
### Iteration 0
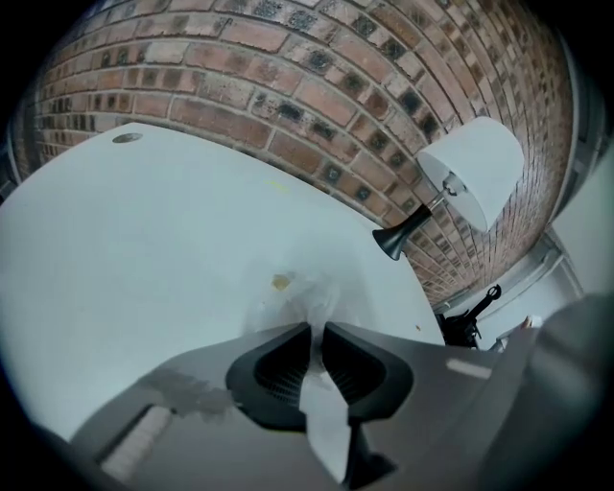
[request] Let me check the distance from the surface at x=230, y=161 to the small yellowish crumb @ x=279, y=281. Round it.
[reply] approximately 23 cm
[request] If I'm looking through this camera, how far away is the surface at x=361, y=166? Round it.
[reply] approximately 30 cm
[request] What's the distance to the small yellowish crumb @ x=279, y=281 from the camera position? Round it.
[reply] approximately 13 cm

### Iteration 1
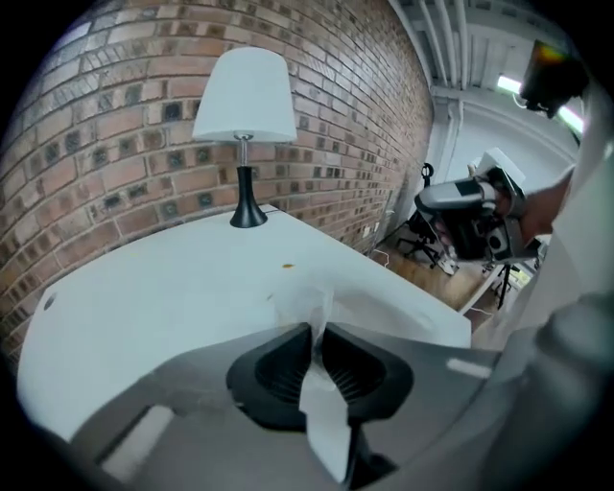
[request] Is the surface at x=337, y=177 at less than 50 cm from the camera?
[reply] no
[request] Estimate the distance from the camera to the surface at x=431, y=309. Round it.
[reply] approximately 17 cm
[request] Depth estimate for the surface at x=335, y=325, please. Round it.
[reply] approximately 9 cm
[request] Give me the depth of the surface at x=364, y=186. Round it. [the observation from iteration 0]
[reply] approximately 34 cm
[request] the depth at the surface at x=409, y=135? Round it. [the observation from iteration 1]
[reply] approximately 111 cm
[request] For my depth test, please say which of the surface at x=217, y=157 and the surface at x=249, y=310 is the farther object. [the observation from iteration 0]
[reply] the surface at x=217, y=157
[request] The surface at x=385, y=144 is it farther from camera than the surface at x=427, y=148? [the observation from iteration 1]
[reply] no
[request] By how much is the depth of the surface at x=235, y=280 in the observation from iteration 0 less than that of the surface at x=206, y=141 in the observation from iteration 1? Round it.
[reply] 17 cm
